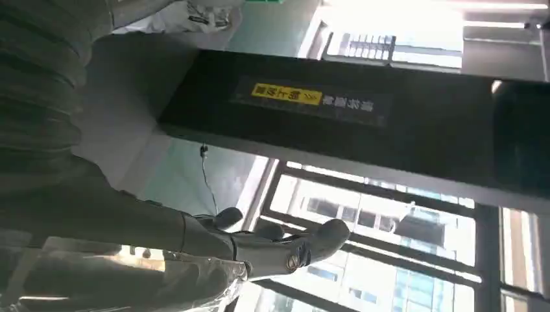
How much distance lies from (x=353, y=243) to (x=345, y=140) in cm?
135.2

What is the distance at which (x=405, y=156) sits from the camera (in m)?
0.254

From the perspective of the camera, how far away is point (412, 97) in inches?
10.81

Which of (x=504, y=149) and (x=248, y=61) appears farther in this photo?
(x=248, y=61)

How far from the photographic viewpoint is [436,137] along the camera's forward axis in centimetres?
25.2

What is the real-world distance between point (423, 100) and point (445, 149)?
54 millimetres

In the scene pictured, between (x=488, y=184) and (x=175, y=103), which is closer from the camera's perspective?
(x=488, y=184)

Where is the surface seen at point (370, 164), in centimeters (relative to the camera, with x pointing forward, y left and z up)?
(26.2, -8.8, -0.6)

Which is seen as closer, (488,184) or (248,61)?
(488,184)

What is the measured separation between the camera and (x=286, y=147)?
28.9 centimetres

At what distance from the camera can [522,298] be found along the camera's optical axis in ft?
3.889

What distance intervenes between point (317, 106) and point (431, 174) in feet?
0.418

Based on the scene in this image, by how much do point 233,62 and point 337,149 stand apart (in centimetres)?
18.3

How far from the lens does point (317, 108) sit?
0.298 meters

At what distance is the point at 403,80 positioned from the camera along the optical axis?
0.285 meters

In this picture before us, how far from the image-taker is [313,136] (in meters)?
0.287

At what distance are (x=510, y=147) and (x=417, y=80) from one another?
0.330ft

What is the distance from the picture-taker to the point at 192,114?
1.103 feet

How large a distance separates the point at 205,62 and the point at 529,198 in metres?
0.368

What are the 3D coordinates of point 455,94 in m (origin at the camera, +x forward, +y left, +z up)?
(0.264, -0.171, 0.060)

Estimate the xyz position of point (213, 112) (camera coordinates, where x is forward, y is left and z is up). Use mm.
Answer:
(330, 73, 53)
